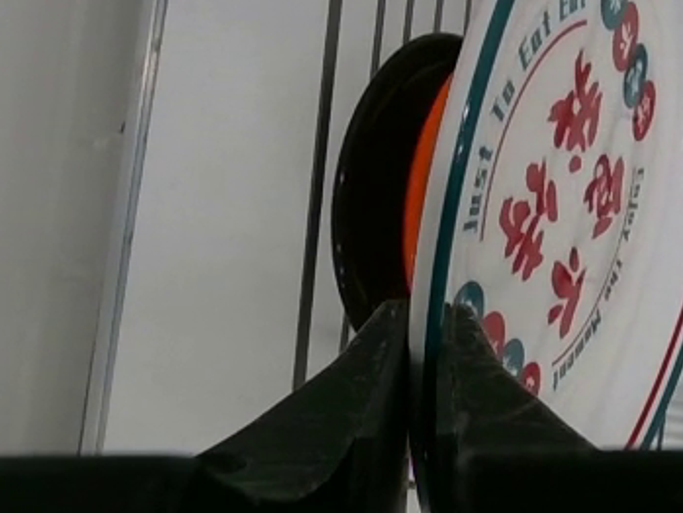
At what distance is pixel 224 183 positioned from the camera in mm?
461

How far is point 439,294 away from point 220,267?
0.349 metres

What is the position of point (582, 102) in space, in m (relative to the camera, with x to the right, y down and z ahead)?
(0.059, -0.038, 0.180)

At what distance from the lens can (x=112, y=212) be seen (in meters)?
0.520

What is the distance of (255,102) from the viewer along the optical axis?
45.2cm

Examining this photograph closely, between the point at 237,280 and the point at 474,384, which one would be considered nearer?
the point at 474,384

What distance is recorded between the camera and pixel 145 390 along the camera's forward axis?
48.4cm

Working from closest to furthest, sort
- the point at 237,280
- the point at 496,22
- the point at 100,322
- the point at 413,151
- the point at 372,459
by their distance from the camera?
the point at 372,459 → the point at 496,22 → the point at 413,151 → the point at 237,280 → the point at 100,322

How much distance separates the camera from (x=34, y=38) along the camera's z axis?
1.453 feet

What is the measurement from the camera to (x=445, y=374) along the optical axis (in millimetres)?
105

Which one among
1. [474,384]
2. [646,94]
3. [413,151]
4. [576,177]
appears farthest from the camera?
[413,151]

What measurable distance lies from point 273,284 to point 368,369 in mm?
348

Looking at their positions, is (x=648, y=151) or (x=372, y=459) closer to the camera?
(x=372, y=459)

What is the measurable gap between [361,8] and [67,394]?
30.6 cm

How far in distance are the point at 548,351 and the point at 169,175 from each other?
1.062 ft

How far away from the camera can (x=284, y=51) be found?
444 mm

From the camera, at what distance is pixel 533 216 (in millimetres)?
175

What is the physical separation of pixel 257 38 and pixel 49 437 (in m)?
0.282

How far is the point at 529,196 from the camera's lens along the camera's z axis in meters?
0.171

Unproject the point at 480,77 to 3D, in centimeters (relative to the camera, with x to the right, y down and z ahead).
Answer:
(2.3, -3.0, 12.4)

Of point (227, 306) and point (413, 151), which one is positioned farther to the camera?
point (227, 306)

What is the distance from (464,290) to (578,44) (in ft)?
0.214

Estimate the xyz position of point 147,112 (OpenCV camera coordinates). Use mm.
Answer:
(-116, -88, 483)
